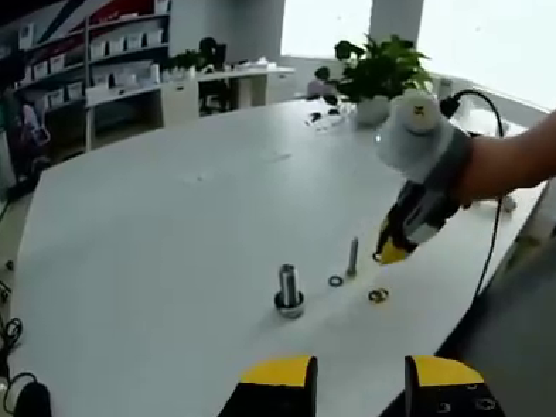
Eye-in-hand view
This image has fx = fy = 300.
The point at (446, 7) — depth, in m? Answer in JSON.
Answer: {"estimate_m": 1.988}
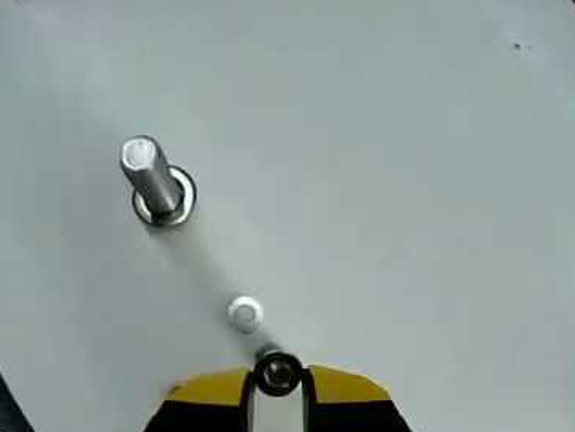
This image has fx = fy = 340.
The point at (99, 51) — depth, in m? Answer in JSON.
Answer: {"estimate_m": 0.225}
